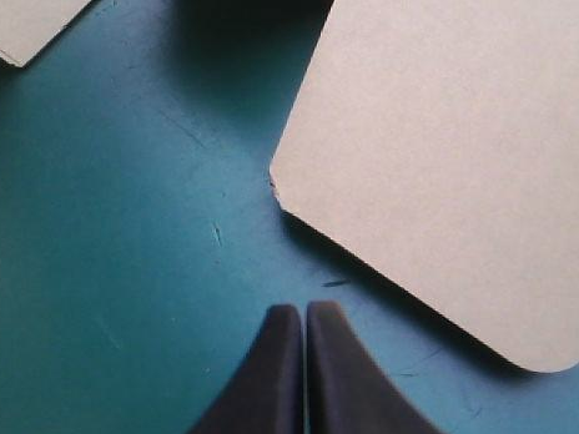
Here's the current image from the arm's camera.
Between the spot at column 327, row 332 and the spot at column 152, row 0, the one lying at greater depth is the spot at column 152, row 0.
From the look of it, the spot at column 512, row 265 is 227 mm from the camera.
Straight-line distance, the spot at column 152, row 0 to the spot at column 174, row 358: 165 mm.
The range from the camera to the spot at column 384, row 102 is 254 mm.
The distance from the camera to the spot at column 174, row 358 is 227 mm.
The camera is separated from the spot at column 312, row 124 by 253 mm.
The depth at the spot at column 530, row 288 is 224 mm.
